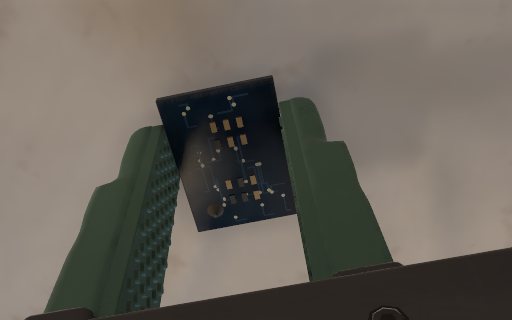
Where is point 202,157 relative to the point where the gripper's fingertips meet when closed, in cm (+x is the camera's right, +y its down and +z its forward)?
(-0.8, 0.5, 0.0)

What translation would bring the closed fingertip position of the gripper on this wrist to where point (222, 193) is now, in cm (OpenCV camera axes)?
(-0.2, 1.7, 0.8)

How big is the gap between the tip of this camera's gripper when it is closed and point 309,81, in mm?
39

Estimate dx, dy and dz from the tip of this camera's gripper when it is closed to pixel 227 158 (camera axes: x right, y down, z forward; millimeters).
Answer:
(0, 6, 1)

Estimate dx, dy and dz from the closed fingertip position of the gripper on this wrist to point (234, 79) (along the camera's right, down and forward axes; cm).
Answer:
(0.1, -2.2, 1.6)

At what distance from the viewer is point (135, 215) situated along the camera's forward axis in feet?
0.361

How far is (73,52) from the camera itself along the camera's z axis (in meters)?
0.161

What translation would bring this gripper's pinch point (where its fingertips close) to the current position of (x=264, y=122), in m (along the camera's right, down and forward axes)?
(0.011, -0.005, -0.005)

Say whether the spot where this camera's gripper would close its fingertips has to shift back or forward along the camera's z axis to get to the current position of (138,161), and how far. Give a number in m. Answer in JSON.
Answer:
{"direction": "back", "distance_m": 0.022}

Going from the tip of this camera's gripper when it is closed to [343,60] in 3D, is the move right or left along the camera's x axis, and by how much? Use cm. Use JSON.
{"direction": "right", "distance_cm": 3.9}

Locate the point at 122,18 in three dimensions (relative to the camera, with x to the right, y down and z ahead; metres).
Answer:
(-0.043, -0.045, 0.156)

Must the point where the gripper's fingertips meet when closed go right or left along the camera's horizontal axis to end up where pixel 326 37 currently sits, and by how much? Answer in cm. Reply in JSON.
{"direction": "right", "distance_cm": 3.2}

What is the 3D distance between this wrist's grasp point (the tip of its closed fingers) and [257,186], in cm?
1.9

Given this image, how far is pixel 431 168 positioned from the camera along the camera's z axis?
0.624ft

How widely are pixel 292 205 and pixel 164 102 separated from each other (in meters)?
0.055

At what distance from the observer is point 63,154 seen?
0.180 m

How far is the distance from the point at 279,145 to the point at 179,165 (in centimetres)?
3.2

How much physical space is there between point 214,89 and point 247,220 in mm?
48

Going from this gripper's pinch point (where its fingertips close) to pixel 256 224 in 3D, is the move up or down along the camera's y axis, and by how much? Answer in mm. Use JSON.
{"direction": "down", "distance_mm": 33}

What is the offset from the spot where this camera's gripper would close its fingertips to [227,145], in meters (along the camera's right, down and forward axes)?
(0.000, 0.002, -0.001)
